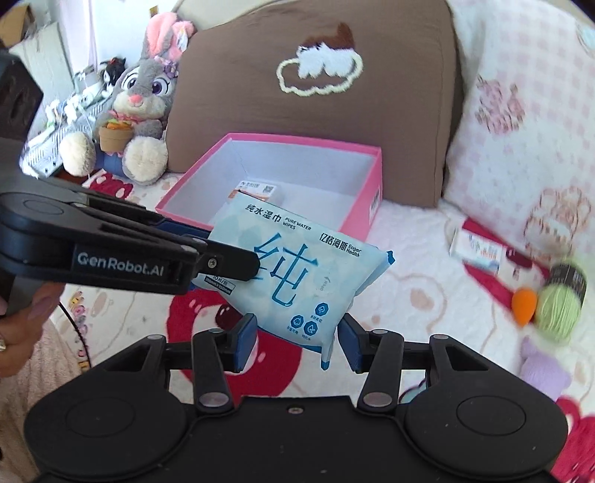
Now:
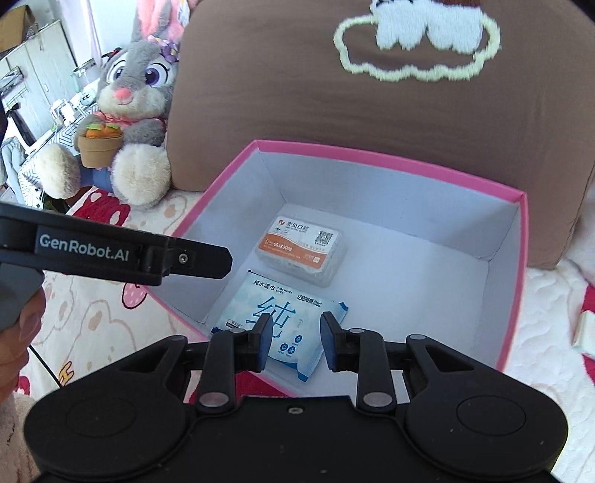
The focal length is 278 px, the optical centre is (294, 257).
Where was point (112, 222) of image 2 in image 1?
[118, 196]
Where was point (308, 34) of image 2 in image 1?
[263, 68]
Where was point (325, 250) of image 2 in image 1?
[268, 195]
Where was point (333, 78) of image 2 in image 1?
[274, 95]
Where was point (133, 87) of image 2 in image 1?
[143, 95]
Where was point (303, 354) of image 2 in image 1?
hidden
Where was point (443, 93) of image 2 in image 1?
[332, 100]
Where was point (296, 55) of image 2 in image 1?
[255, 81]
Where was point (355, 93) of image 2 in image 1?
[286, 104]
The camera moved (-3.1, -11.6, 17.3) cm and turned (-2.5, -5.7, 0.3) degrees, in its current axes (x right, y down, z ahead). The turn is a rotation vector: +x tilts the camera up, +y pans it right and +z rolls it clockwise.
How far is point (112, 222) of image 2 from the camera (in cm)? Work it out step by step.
Match in image 1: (118, 196)
Lens distortion: too large to triangulate
Depth ≈ 47.6 cm
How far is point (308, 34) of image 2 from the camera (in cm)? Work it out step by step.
Match in image 1: (263, 68)
Lens distortion: too large to triangulate
Depth ≈ 21.7 cm
